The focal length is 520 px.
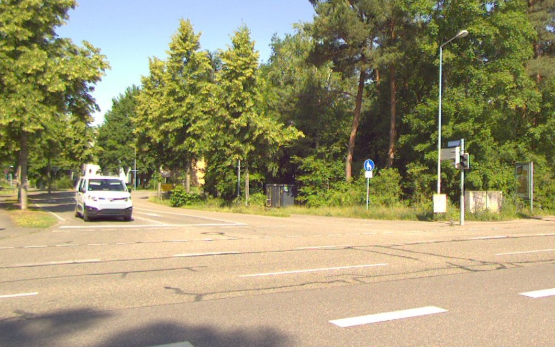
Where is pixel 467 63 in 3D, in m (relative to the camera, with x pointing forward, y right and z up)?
(28.79, 10.73, 5.95)

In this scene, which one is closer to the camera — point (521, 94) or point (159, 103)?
point (521, 94)

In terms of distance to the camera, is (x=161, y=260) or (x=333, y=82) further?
(x=333, y=82)

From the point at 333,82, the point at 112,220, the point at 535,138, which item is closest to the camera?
the point at 112,220

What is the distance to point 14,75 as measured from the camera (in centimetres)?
2445

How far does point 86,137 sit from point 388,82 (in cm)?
5327

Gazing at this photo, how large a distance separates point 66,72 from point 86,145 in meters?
52.4

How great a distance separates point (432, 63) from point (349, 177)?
37.0 ft

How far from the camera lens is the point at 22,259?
31.5 ft

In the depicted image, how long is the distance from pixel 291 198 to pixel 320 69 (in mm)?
11331

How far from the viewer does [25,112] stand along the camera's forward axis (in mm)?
22717

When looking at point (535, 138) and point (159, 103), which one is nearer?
point (535, 138)

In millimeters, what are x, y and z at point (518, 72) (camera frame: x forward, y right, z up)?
(28298, 13440, 5381)

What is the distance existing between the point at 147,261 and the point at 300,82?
3245 centimetres

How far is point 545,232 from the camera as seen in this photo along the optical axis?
15156mm

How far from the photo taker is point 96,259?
972cm

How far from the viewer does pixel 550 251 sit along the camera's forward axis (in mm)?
10584

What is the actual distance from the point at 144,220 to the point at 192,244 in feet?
26.1

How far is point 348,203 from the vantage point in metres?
28.5

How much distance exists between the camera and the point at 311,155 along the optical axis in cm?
3778

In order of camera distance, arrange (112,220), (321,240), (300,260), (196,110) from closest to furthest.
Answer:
(300,260)
(321,240)
(112,220)
(196,110)

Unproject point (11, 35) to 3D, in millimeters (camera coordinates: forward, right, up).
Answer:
(24379, -12388, 6185)

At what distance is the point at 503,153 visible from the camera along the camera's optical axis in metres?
31.3
